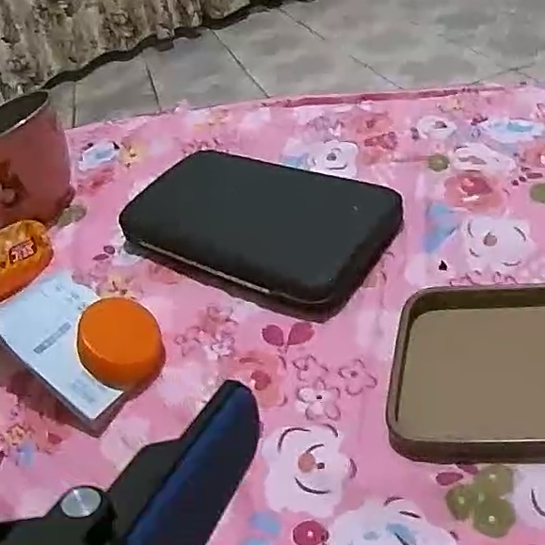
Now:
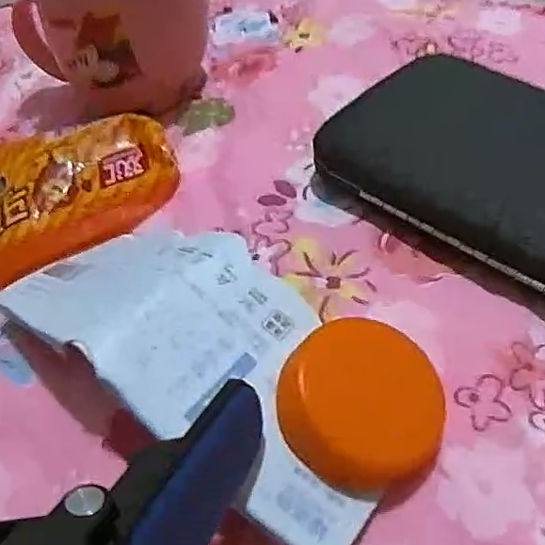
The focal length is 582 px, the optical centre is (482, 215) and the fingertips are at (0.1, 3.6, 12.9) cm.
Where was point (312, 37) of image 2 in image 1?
[138, 155]
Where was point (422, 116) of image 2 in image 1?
[177, 192]
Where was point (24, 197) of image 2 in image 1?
out of view
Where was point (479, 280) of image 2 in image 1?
[198, 279]
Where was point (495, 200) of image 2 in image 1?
[207, 232]
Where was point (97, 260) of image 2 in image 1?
[6, 300]
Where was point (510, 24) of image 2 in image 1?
[262, 119]
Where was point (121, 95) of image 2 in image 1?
[20, 210]
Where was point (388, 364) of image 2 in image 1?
[128, 318]
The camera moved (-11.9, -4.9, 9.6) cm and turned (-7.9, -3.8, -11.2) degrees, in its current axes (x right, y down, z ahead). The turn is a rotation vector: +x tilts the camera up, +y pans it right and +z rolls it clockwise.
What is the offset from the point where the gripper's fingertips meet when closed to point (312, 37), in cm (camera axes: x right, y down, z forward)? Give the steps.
Match in image 1: (138, 155)
Lens distortion: too large to triangulate
Estimated depth ~ 25.8 cm
Right of the camera ~ -8.0 cm
Down from the camera ~ -8.4 cm
Offset = (right, down, depth) - fingertips = (-8.0, -8.4, 25.8) - (0.1, 3.6, 12.9) = (-8.1, -12.0, 12.9) cm
Between the fingers? no
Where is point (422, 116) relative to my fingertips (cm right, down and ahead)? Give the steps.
Match in image 1: (177, 192)
Lens distortion: too large to triangulate
Estimated depth ~ 20.0 cm
Right of the camera = (x - centre x) * depth / focal length = (422 - 482) * 20.0 / 582 = -2.1 cm
Down from the camera = (y - centre y) * depth / focal length = (116 - 215) * 20.0 / 582 = -3.4 cm
Offset = (right, down, depth) - fingertips = (-2.1, -3.4, 20.0) - (0.1, 3.6, 12.9) = (-2.2, -7.0, 7.1) cm
Between the fingers? no
